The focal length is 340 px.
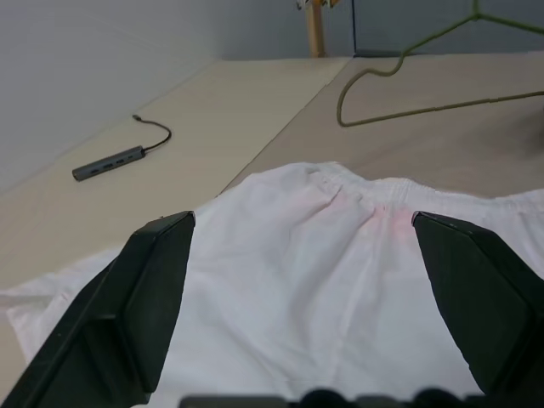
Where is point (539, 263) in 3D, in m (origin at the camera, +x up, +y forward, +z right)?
(-0.046, 0.259, 0.210)

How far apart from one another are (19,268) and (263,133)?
395 mm

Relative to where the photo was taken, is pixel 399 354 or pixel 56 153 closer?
pixel 399 354

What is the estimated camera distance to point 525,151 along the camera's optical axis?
0.389 meters

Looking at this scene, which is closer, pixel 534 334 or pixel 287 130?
pixel 534 334

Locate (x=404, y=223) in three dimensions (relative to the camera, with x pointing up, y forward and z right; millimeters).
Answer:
(-17, 316, 125)

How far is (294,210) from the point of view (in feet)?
1.152

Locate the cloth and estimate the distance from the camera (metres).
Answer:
(340, 290), 0.281 metres

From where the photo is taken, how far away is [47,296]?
1.177ft

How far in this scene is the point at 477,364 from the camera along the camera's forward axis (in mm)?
75

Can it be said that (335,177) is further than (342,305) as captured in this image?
Yes

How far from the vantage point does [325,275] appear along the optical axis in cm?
29.2

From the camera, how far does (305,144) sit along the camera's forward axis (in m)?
0.505

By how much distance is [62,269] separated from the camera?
0.395 metres

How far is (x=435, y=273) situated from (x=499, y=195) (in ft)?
1.053

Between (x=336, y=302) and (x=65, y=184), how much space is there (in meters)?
0.523

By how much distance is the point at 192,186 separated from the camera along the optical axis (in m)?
0.483

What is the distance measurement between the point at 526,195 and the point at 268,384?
0.277 meters
